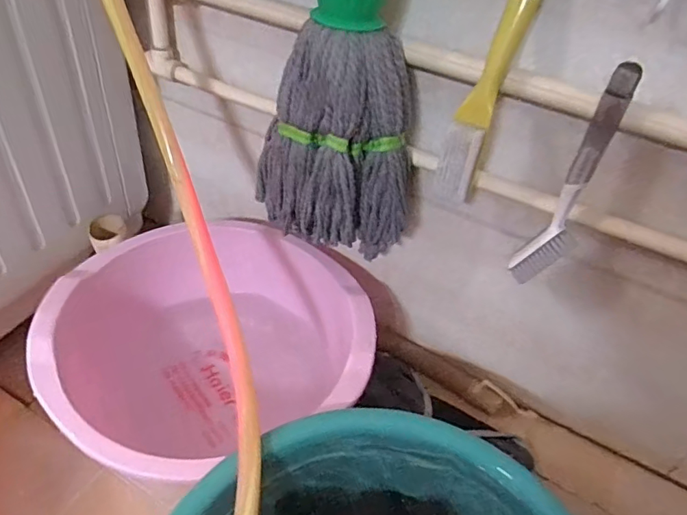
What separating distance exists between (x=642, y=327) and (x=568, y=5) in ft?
1.28

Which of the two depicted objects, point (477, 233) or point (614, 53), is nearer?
point (614, 53)

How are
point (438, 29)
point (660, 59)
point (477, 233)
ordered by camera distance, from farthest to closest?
point (477, 233), point (438, 29), point (660, 59)

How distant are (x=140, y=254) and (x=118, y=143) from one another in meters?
0.16

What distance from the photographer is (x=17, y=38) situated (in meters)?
0.54

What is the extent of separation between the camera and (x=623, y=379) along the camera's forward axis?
2.281 feet

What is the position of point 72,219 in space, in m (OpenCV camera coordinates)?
(-0.379, -0.053, 0.705)

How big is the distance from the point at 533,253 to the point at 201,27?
507 mm

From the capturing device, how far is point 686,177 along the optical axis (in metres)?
0.51

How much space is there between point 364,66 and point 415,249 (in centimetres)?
30.0

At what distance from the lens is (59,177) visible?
659mm

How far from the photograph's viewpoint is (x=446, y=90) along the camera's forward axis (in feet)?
1.87

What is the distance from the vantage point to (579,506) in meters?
0.71

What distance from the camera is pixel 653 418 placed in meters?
0.71

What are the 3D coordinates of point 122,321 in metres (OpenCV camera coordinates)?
(-0.304, 0.088, 0.694)

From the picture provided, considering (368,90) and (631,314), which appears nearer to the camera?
(368,90)

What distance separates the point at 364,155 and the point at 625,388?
481 millimetres

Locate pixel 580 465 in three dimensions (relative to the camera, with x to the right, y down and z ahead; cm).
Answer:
(33.5, 29.4, 73.6)

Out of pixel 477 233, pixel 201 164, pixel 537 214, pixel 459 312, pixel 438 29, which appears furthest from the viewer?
pixel 201 164

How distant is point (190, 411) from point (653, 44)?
2.187 feet

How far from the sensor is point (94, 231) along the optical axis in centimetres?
71.0

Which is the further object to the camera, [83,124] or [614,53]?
[83,124]

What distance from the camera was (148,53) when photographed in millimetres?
697
